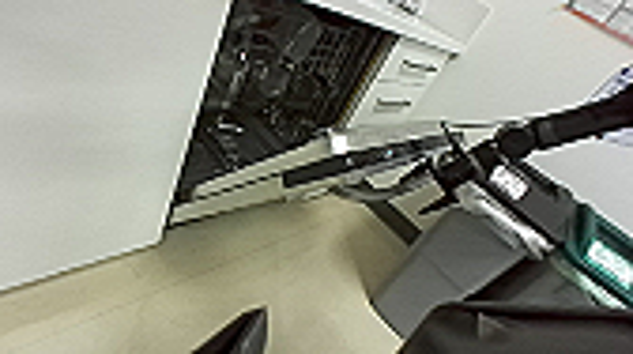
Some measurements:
**Find the pale floor. Give the pixel, then the depth in mm. Write None for anything that's not in the picture.**
(x=235, y=273), 1155 mm

**What depth does the camera see the surface at (x=506, y=182) at, in mm? A rough figure will do. Leave out the unit.**
922

**For the surface at (x=585, y=28) and the surface at (x=205, y=54), whose distance to the camera is larger?**
surface at (x=585, y=28)

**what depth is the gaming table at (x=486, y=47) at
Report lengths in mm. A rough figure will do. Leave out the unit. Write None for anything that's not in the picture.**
None

